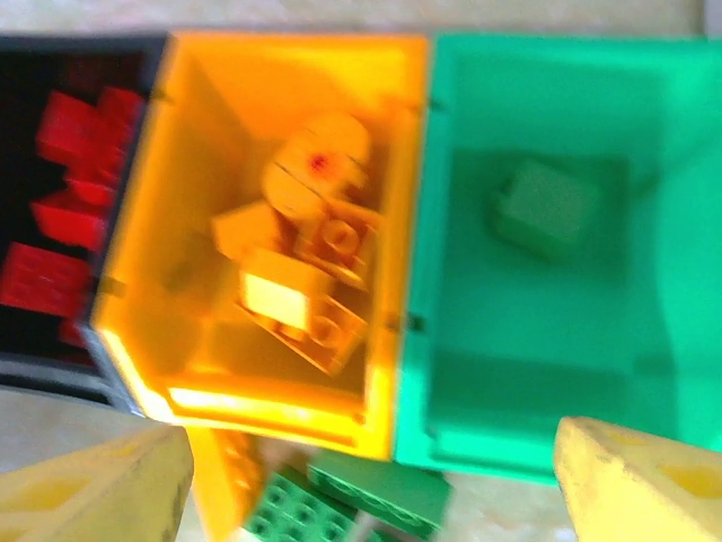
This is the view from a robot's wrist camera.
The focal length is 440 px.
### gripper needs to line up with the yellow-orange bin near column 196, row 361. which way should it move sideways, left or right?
left

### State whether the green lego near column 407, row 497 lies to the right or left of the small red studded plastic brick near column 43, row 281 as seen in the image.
right

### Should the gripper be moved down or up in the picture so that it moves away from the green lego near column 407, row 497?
up

